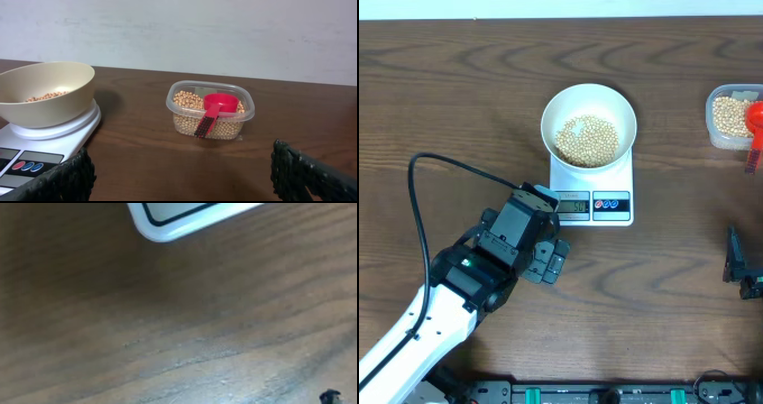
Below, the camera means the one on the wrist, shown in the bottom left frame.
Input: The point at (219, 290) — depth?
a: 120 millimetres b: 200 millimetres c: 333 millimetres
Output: b: 200 millimetres
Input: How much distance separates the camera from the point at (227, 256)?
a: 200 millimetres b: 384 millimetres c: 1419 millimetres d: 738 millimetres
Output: a: 200 millimetres
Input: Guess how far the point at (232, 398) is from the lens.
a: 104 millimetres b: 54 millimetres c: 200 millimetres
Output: c: 200 millimetres
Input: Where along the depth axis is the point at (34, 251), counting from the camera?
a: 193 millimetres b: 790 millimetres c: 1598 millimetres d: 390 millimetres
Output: a: 193 millimetres
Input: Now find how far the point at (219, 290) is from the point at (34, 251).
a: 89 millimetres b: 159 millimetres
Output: a: 89 millimetres
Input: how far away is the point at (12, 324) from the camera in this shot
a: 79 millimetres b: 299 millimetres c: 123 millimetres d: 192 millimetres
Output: d: 192 millimetres
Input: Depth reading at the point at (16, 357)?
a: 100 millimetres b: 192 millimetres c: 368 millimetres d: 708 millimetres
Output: b: 192 millimetres
